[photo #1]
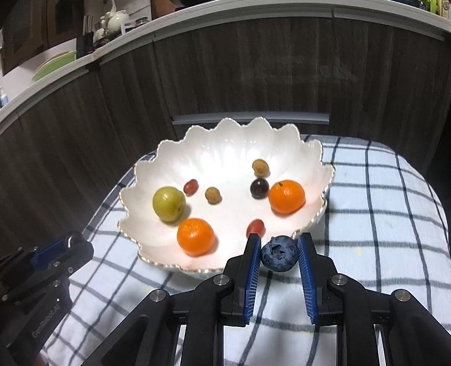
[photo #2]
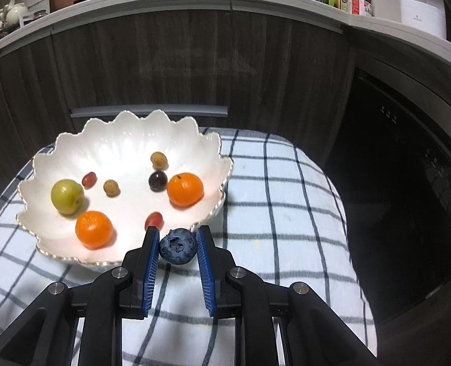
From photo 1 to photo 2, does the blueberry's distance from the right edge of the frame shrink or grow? grow
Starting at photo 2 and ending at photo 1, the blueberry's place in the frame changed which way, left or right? right
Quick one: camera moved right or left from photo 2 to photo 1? left
